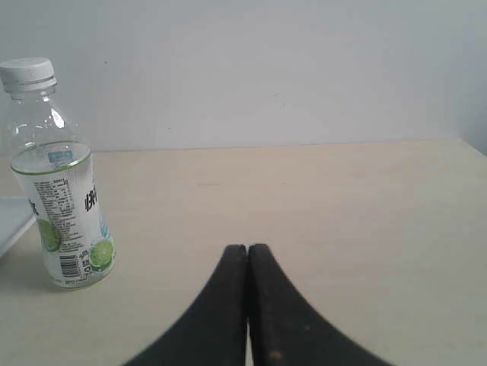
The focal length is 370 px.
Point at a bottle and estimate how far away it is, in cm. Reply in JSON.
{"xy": [62, 191], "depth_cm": 33.2}
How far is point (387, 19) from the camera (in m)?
0.585
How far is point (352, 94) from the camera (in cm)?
64.4
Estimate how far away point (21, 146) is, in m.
0.308
